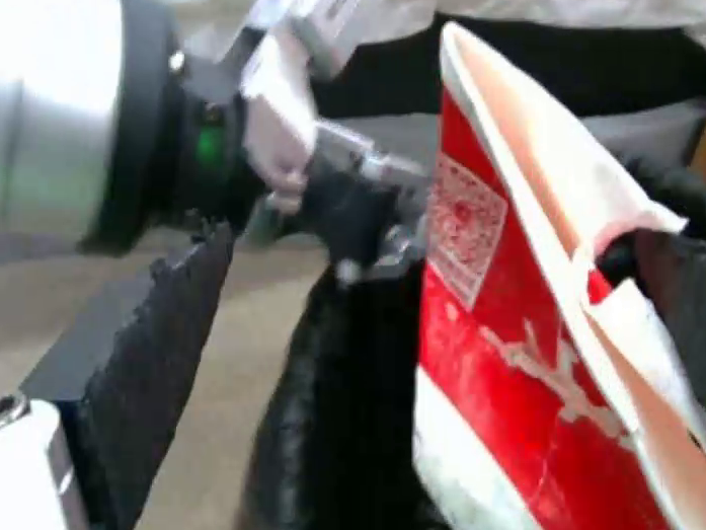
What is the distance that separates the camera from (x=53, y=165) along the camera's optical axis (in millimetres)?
143

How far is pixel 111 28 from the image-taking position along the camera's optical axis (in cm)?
15.0

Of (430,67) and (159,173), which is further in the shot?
(430,67)

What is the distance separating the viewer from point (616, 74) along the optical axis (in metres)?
0.886

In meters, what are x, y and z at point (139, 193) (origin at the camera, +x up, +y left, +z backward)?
(0.017, 0.064, -0.155)

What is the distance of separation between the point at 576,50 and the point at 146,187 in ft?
2.794

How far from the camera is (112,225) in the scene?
159 millimetres

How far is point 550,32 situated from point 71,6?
79.7cm

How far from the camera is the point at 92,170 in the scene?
0.486 feet

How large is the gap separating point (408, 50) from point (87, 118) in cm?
63.3

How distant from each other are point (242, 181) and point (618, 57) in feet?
3.023

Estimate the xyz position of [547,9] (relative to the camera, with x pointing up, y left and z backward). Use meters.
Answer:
(0.304, -0.309, -0.747)

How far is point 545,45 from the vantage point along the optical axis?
79.3 centimetres

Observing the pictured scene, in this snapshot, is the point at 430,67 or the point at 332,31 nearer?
the point at 332,31

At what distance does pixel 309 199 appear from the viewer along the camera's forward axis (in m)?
0.185

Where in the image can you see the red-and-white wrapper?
[558,352]

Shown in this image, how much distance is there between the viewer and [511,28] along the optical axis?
0.757m

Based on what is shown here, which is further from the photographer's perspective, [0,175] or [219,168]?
[219,168]
